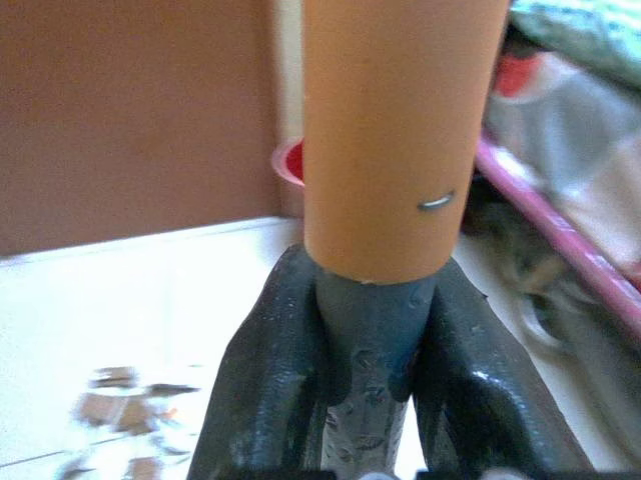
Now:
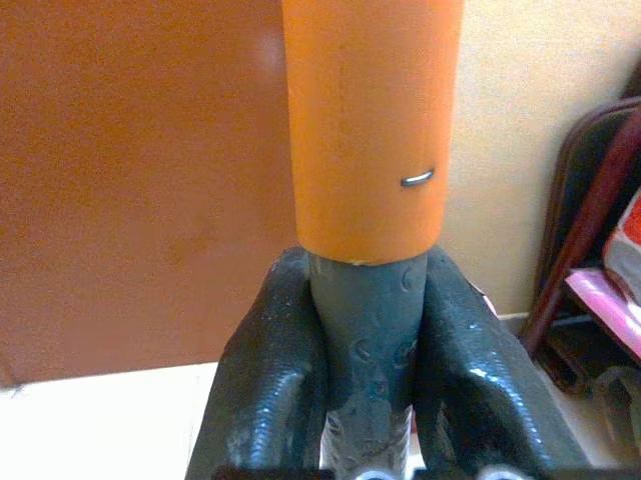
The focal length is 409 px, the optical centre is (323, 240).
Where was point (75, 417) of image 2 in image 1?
[70, 276]
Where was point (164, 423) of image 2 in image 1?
[144, 275]
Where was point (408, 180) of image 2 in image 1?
moved
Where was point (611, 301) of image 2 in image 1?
[487, 149]
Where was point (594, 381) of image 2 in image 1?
[483, 221]
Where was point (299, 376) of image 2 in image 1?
on the gripper
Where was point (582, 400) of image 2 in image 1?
[478, 240]
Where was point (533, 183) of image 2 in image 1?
hidden
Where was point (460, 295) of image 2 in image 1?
on the gripper
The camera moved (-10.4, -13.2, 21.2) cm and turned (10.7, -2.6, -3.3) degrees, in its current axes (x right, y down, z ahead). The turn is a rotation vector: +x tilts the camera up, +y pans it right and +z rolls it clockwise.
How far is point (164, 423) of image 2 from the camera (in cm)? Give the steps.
Same point in image 1: (144, 275)
Lens distortion: small
Without the rotation = (144, 275) rotated by (-10.7, 2.6, 3.3) degrees = (157, 342)
Parallax in y = 342 - 423 = -81 px
Pixels from centre = 342 - 240 = 102 px
Depth = (focal length * move down - pixels from centre * move ahead) / parallax = (409 * (-13.2) - 102 * 21.2) / (-81) = (-5398.8 - 2162.4) / (-81) = -7561.2 / (-81) = 93.3 cm
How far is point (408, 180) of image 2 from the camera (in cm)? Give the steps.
Same point in image 1: it moved, so can't triangulate
Depth ~ 5.8 cm
